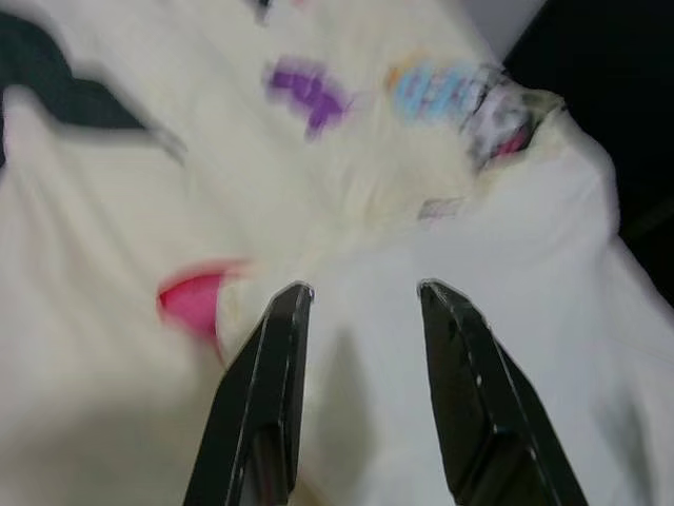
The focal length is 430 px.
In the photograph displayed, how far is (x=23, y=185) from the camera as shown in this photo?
0.691 feet

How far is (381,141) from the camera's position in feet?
1.366

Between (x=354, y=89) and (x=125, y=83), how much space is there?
0.231m

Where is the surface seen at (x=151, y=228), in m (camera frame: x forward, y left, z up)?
(0.223, 0.098, 0.011)

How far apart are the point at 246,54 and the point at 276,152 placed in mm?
142

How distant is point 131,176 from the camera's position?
0.242m

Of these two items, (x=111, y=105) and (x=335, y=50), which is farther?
(x=335, y=50)

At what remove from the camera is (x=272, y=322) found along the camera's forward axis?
8.5cm

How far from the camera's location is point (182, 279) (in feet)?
0.688

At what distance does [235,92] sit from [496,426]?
14.14 inches

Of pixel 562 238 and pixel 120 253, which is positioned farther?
pixel 562 238

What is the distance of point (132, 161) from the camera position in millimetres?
250

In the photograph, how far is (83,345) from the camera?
17.9 cm

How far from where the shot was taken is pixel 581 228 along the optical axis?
1.055ft

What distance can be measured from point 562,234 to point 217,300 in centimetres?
24.9

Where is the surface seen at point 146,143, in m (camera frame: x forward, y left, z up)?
(0.269, 0.121, 0.066)

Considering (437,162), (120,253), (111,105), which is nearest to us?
(120,253)

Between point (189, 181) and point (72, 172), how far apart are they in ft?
0.204

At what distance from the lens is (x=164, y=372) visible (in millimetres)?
180

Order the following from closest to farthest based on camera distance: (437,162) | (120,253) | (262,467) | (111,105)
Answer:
(262,467)
(120,253)
(111,105)
(437,162)

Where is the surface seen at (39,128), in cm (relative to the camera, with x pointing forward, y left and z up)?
(23.4, 16.4, 6.6)

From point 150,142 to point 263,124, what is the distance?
106mm

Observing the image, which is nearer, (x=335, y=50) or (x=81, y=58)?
(x=81, y=58)
